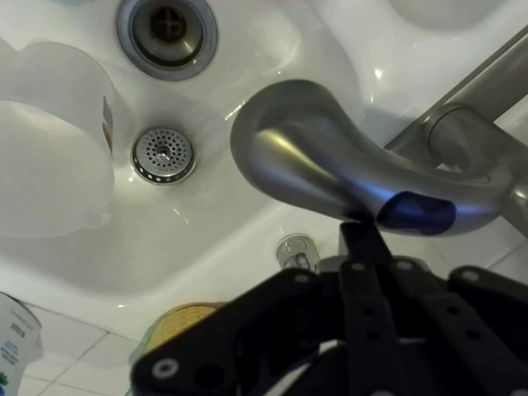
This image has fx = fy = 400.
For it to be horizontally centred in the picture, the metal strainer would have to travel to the right.
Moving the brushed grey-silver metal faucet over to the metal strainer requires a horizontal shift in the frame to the left.
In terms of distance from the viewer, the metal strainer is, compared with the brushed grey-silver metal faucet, farther.
